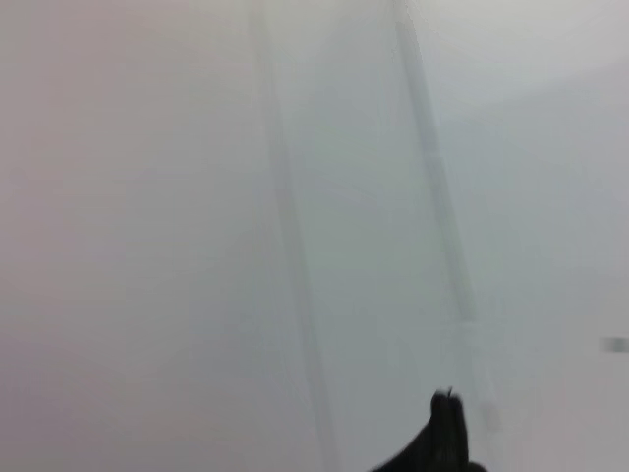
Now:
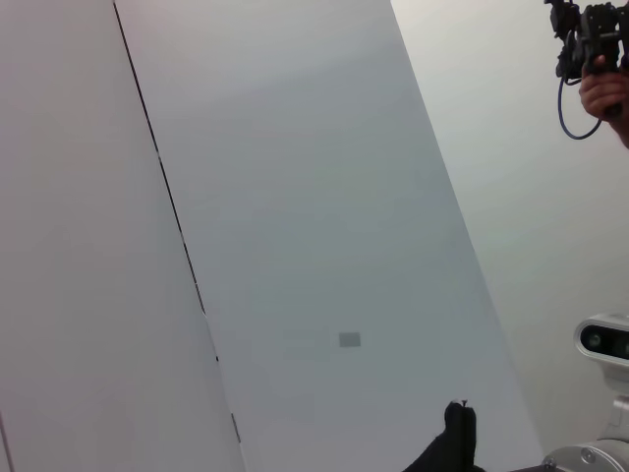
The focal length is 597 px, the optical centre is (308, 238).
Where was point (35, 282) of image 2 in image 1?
[339, 272]
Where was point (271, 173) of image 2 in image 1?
[539, 176]
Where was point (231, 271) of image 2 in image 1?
[494, 270]
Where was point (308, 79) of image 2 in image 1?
[582, 81]
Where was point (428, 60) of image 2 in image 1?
out of view
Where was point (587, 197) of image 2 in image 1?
out of view
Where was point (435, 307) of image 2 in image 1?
out of view
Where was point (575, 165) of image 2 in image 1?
out of view
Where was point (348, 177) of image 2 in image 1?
[624, 180]
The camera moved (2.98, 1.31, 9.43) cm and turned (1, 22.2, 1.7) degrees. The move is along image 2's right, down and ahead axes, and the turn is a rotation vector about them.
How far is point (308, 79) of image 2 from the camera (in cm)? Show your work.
In image 1: (582, 81)
Lens distortion: small
Corrected for the turn = (582, 81) rotated by (-1, -22.2, -1.7) degrees = (329, 102)
Disparity in y = 102 - 79 = 23 px
Pixels from centre = 102 - 238 = -136 px
Depth = (focal length × move down - pixels from centre × move ahead) / disparity = (597 × 1.31 - (-136) × 9.43) / 23 = (782.07 - (-1282.48)) / 23 = 2064.55 / 23 = 89.8 cm
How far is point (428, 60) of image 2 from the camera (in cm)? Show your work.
In image 1: out of view, so can't triangulate
Estimated depth ≈ 133.8 cm
